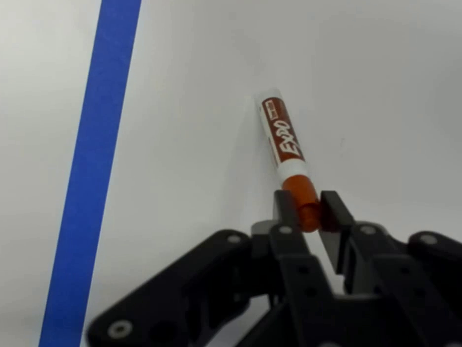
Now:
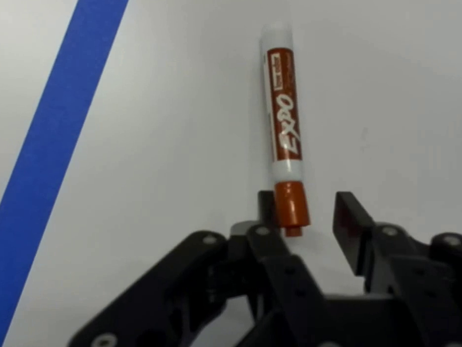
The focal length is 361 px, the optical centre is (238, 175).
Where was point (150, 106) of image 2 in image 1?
[161, 150]
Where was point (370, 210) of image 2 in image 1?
[351, 209]
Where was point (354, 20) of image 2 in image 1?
[323, 44]
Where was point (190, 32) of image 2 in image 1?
[185, 81]
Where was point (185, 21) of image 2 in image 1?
[179, 73]
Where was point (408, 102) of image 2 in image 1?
[376, 108]
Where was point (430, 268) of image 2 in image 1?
on the gripper
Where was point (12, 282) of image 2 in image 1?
[75, 309]
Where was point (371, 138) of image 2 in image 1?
[348, 145]
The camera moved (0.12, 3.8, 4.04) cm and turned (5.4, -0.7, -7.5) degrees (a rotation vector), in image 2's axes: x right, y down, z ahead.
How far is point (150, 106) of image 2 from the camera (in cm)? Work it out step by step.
Same point in image 1: (161, 150)
Lens distortion: small
Without the rotation = (161, 150) rotated by (-5.4, 0.7, 7.5) degrees = (168, 174)
Disparity in y = 174 - 106 = 68 px
Pixels from centre = 174 - 175 = -1 px
Depth = (focal length * move down - pixels from centre * move ahead) / disparity = (361 * 3.8 - (-1) * 4.04) / 68 = (1371.8 - (-4.04)) / 68 = 1375.84 / 68 = 20.2 cm
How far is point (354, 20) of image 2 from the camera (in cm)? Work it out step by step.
Same point in image 1: (323, 44)
Lens distortion: small
Without the rotation = (323, 44) rotated by (-5.4, 0.7, 7.5) degrees = (339, 93)
Disparity in y = 93 - 20 = 73 px
Pixels from centre = 93 - 175 = -82 px
Depth = (focal length * move down - pixels from centre * move ahead) / disparity = (361 * 3.8 - (-82) * 4.04) / 73 = (1371.8 - (-331.28)) / 73 = 1703.08 / 73 = 23.3 cm
